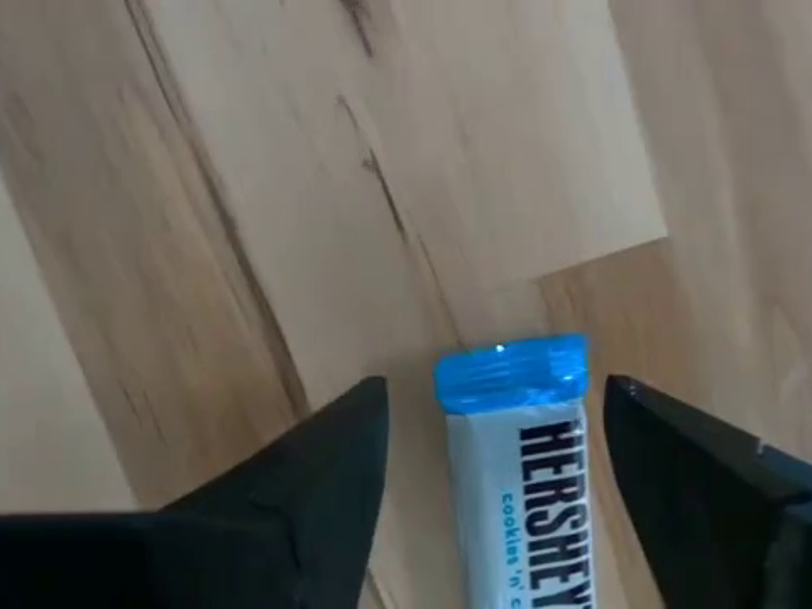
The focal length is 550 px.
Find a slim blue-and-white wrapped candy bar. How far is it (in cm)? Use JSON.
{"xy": [518, 466], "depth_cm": 11.4}
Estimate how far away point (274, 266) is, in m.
0.119
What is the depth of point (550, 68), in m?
0.118
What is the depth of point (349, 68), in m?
0.116
